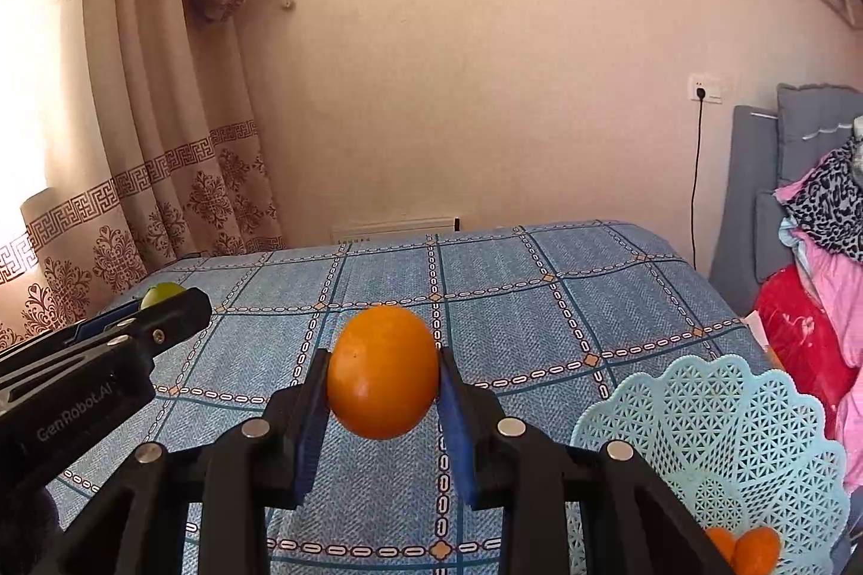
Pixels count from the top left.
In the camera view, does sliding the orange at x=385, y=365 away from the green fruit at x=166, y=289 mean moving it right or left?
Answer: Right
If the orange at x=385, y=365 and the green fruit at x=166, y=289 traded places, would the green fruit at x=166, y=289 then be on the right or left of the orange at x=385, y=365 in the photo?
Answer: Right
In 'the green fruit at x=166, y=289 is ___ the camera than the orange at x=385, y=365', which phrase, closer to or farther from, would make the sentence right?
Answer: Farther from
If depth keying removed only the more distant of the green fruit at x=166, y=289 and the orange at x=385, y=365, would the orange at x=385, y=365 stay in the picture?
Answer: Yes
